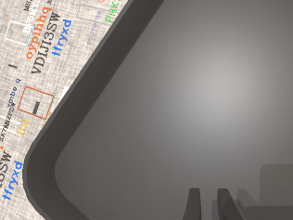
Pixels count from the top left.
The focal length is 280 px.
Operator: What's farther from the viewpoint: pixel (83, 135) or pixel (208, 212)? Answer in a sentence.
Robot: Of pixel (83, 135) and pixel (208, 212), the more remote from the camera is pixel (83, 135).
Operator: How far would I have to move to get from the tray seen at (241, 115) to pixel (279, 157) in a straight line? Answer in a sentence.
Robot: Measured in 3D, the distance from the tray seen at (241, 115) to pixel (279, 157) is 4.4 cm.
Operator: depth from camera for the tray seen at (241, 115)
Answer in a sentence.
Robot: From the viewpoint of this photo, the tray seen at (241, 115) is 22.7 cm away.
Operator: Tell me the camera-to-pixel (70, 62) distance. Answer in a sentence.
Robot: The camera sees pixel (70, 62) at a depth of 28.9 cm.
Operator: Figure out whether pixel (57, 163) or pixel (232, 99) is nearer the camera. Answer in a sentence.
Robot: Checking pixel (232, 99) against pixel (57, 163), the one with less depth is pixel (232, 99).
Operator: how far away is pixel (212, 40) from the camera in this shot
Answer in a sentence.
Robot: Pixel (212, 40) has a depth from the camera of 24.1 cm.
